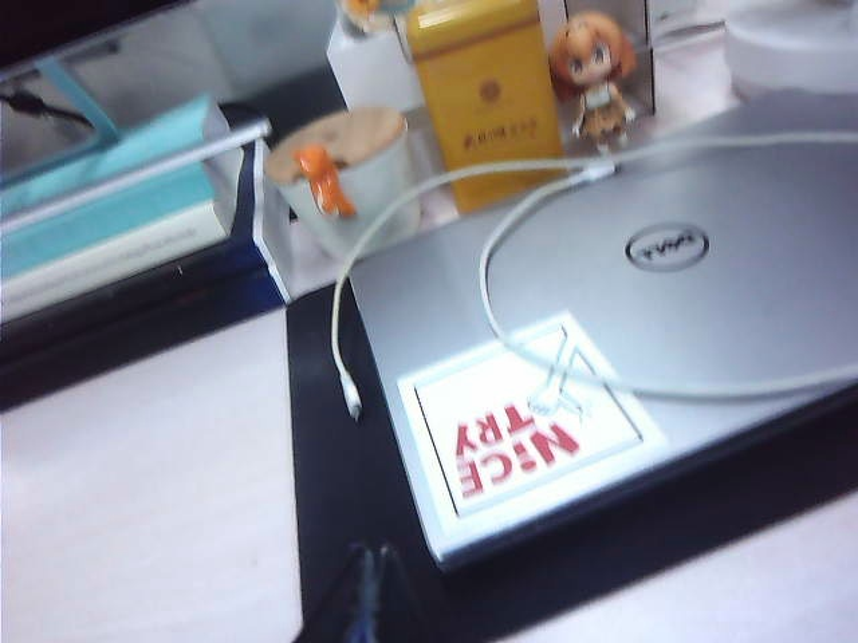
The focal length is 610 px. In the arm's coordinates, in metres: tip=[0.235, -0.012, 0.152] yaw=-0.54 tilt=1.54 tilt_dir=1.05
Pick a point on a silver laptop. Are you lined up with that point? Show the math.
Silver laptop: pixel (630, 348)
Where the gripper would land if lowered vertically: below the image
Offset right in the image ≈ 0.065 m
Offset up in the image ≈ 0.165 m
Image right, in the arm's axes = (cos(yaw), sin(yaw)) = (cos(-0.54), sin(-0.54)) = (0.858, -0.514)
Image up, in the arm's axes = (-sin(yaw), cos(yaw)) = (0.514, 0.858)
Move = offset right · image right + offset up · image up = 0.065 · (0.858, -0.514) + 0.165 · (0.514, 0.858) = (0.141, 0.108) m
Goal = tip + move = (0.235, -0.012) + (0.141, 0.108) = (0.376, 0.096) m
Distance to move = √(0.141² + 0.108²) = 0.178 m
Lined up (within 0.02 m)? 0.178 ≥ 0.02, so no
